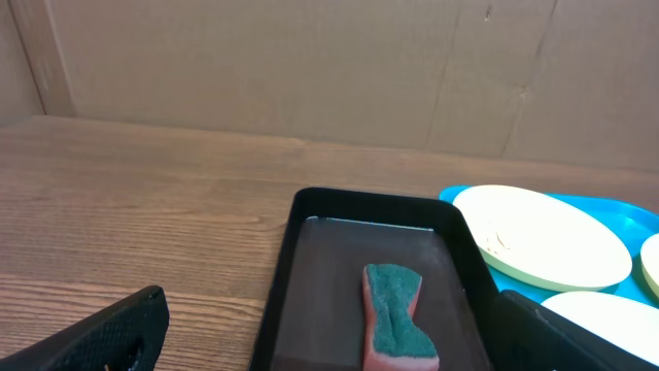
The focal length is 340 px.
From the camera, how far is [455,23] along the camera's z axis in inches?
20.52

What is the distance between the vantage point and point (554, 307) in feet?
0.94

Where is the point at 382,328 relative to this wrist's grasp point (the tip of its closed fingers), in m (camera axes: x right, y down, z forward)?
(0.040, 0.074, 0.157)

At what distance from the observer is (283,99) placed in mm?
592

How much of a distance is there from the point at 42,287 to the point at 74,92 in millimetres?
461

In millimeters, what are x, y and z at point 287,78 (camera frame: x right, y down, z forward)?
(-74, -184, 574)

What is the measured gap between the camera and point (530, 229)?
41.7cm

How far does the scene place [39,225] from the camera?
0.35 metres

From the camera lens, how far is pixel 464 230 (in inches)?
13.43

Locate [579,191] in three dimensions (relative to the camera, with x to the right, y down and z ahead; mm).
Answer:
(398, 8, 530)

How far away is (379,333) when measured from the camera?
9.78 inches

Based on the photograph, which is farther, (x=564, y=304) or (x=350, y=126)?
(x=350, y=126)

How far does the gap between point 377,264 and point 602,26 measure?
0.53 metres

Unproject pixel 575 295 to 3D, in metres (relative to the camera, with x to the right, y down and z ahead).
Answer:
(0.220, 0.098, 0.297)

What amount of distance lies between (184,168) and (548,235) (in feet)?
1.62

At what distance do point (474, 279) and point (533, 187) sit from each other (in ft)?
1.00

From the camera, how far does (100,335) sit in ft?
0.22

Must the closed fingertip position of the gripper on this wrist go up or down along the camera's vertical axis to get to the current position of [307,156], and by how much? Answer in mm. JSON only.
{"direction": "up", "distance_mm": 83}

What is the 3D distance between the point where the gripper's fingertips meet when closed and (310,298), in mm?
213

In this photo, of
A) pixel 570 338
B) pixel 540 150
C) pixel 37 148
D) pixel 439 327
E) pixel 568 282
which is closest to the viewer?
pixel 570 338

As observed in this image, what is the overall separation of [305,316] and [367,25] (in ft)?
1.47

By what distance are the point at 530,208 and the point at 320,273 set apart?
1.034 ft

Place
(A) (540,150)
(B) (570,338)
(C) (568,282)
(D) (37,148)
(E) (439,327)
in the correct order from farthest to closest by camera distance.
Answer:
1. (A) (540,150)
2. (D) (37,148)
3. (C) (568,282)
4. (E) (439,327)
5. (B) (570,338)

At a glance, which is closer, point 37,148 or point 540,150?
point 37,148

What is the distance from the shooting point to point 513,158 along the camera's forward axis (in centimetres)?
62.7

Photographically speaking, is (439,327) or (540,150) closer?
(439,327)

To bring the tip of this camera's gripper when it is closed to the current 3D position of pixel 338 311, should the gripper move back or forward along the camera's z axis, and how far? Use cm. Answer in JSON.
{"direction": "forward", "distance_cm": 19.2}
